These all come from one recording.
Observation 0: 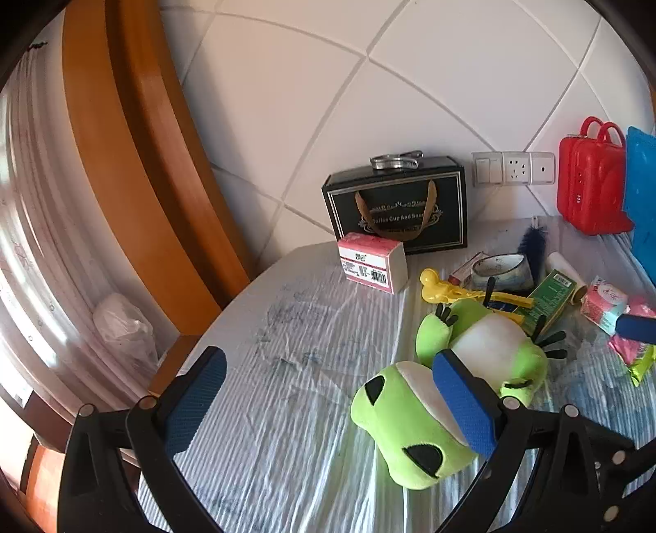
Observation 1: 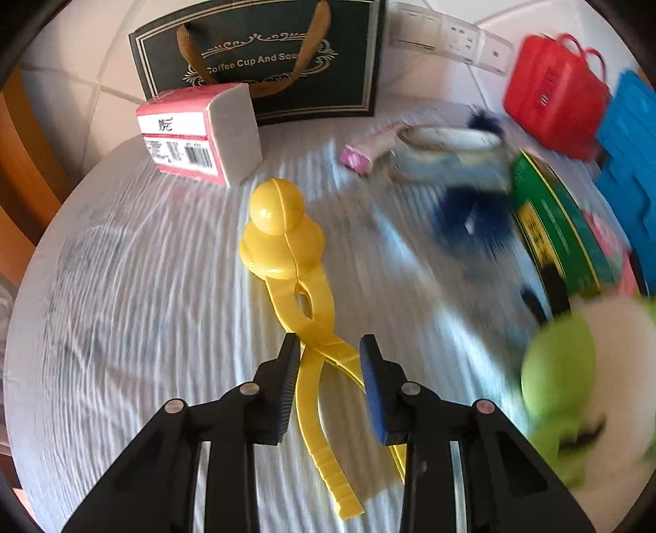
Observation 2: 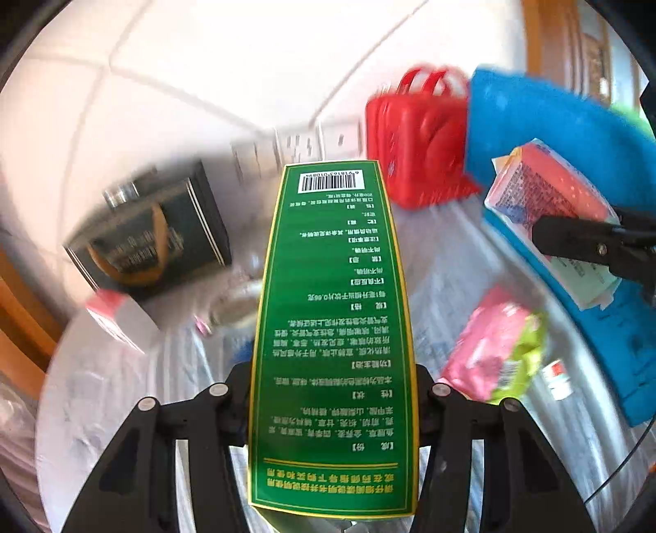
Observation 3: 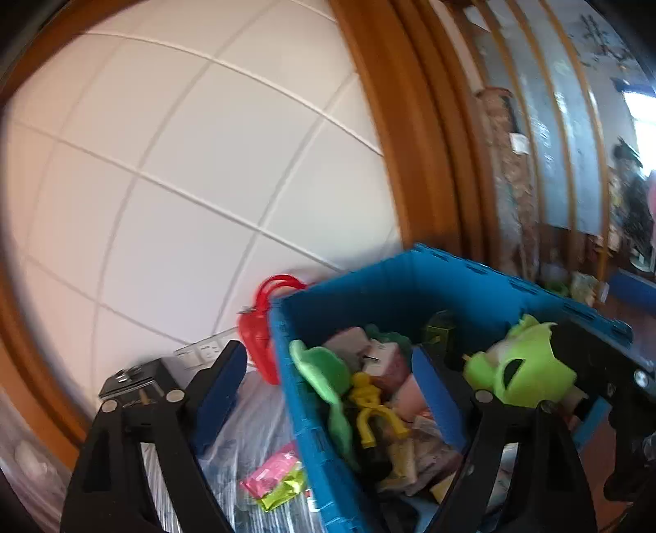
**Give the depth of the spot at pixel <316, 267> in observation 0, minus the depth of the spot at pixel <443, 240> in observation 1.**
39.8 cm

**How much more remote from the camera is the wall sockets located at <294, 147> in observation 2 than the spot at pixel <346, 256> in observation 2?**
Approximately 32.2 cm

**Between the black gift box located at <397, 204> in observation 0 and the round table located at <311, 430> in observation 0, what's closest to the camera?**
The round table

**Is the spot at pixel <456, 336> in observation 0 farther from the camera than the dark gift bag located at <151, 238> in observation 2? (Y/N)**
N

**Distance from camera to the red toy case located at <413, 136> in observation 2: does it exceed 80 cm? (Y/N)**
N

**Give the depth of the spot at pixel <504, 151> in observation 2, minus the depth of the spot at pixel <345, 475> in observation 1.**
16.3 cm

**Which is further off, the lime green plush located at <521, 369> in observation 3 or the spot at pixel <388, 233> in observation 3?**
The spot at pixel <388, 233> in observation 3

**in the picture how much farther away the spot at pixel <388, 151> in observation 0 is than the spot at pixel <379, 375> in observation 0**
Approximately 26.9 cm

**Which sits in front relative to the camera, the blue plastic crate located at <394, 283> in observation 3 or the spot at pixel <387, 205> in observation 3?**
The blue plastic crate located at <394, 283> in observation 3

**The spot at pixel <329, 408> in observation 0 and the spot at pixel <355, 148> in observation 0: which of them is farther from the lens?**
The spot at pixel <355, 148> in observation 0

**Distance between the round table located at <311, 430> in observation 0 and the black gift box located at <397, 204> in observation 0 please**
Approximately 39.8 cm

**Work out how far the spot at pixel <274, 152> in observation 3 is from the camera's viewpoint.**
Approximately 65.7 cm

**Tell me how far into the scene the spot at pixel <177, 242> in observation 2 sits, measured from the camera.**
Approximately 33.7 cm

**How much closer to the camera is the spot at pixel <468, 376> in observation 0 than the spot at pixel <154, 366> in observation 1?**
4.7 cm

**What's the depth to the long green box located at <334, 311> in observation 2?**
Approximately 9.0 cm

